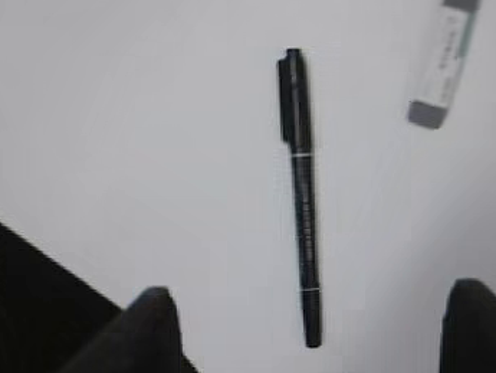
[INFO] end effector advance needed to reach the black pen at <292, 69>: 20.9 centimeters
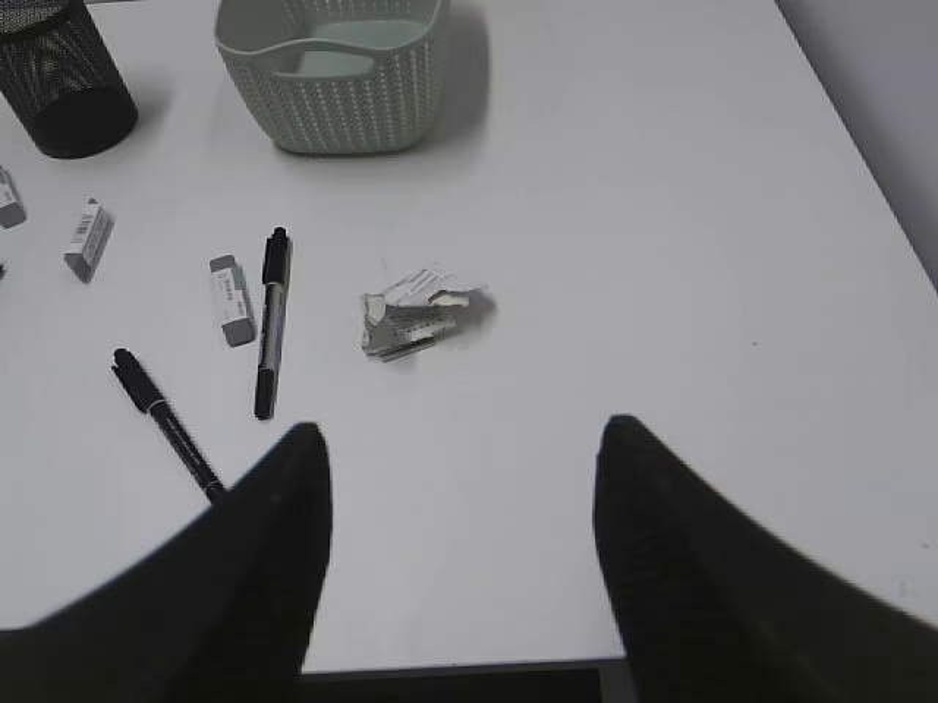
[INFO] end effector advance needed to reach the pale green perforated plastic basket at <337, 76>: 37.7 centimeters
